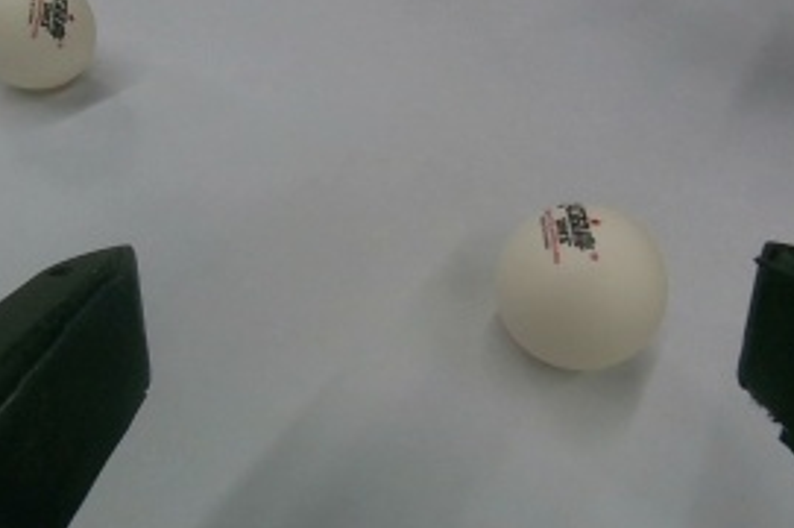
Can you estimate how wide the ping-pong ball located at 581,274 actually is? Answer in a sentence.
It's about 3.8 centimetres across.
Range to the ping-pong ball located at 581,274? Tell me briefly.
13.7 centimetres or so.
